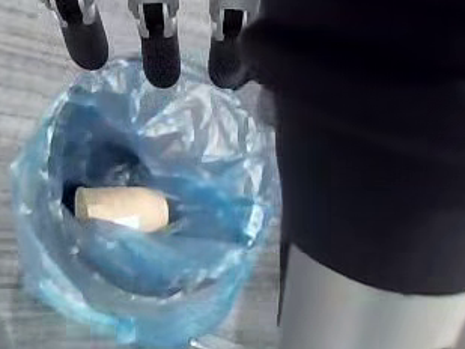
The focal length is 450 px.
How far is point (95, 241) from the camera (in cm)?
38.0
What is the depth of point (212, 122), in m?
0.420
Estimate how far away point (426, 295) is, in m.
0.071
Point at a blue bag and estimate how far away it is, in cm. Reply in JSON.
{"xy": [160, 289], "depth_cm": 37.9}
